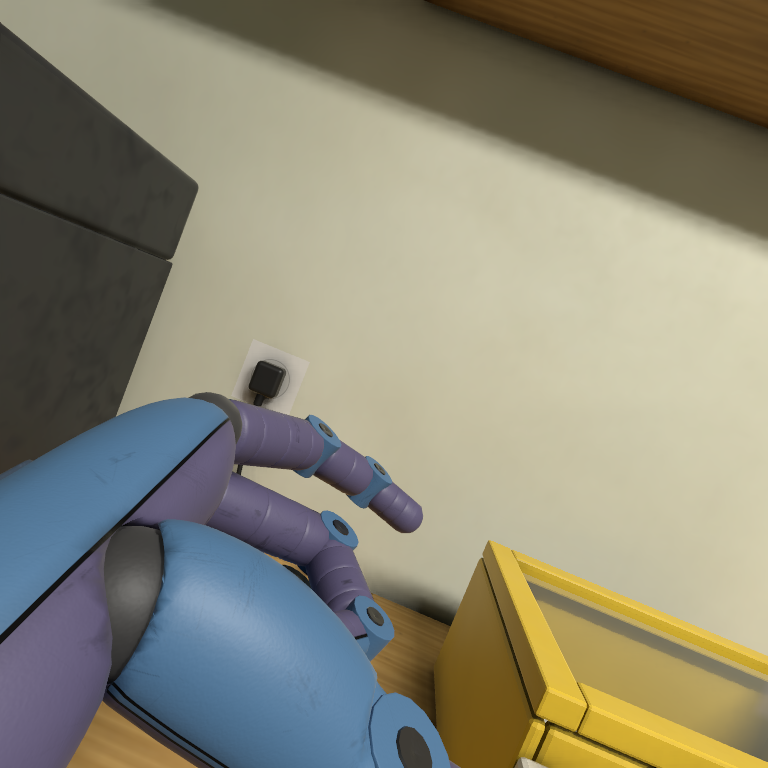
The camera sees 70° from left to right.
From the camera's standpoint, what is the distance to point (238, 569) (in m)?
0.084

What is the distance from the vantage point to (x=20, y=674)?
0.196 feet

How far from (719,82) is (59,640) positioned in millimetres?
761

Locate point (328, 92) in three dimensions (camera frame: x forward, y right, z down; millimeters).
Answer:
(672, -69, -360)

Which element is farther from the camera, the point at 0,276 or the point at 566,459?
the point at 566,459

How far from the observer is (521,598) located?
42.3 cm

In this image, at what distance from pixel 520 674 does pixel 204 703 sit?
1.075ft

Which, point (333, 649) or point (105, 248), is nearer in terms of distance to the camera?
point (333, 649)

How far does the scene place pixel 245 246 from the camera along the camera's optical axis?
2.251ft

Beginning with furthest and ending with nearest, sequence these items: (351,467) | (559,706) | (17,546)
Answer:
1. (559,706)
2. (351,467)
3. (17,546)

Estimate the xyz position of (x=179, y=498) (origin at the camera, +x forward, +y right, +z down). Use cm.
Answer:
(9.7, -3.6, 2.0)

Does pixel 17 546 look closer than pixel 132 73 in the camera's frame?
Yes

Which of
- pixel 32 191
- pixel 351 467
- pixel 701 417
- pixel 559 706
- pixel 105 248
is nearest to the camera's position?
pixel 351 467

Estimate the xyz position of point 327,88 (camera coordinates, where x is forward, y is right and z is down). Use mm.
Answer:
(672, -70, -365)

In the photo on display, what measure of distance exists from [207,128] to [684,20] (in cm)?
53.9

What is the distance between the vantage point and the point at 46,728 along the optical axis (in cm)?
6.0

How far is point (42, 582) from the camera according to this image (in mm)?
67

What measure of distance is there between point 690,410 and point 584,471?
0.146 m

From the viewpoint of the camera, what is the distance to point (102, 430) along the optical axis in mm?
101

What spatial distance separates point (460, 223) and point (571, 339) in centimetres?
19.7

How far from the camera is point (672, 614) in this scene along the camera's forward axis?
0.670 m

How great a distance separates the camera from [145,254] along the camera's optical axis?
531 mm

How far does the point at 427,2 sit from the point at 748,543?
0.764m
